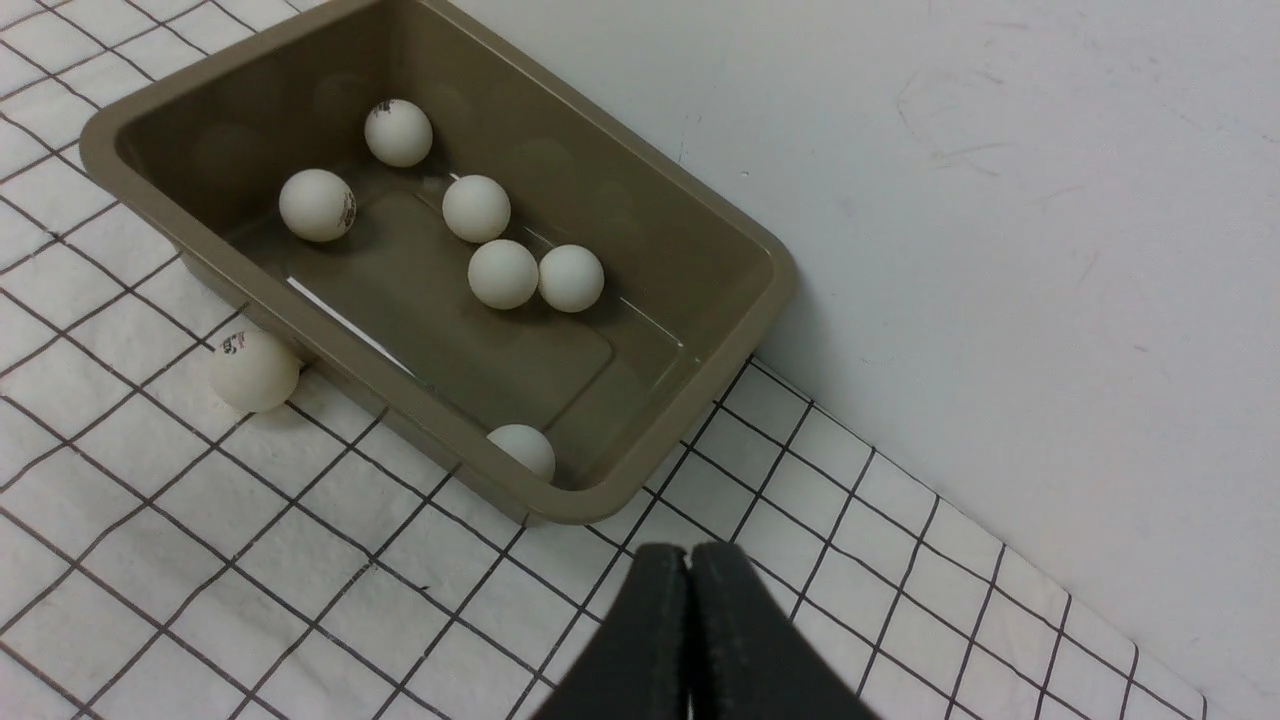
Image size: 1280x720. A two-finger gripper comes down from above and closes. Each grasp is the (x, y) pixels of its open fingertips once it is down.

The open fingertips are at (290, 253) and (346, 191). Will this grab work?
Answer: Yes

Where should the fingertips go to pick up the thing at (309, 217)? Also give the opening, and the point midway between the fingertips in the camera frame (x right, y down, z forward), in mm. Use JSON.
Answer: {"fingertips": [[312, 262], [357, 193]], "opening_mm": 60, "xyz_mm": [-187, -86, 525]}

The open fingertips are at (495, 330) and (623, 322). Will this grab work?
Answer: No

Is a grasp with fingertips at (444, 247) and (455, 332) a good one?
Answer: No

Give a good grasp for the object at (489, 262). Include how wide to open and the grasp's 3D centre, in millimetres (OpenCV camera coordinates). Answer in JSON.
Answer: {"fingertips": [[447, 278], [547, 306]], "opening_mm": 60, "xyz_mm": [-95, -49, 533]}

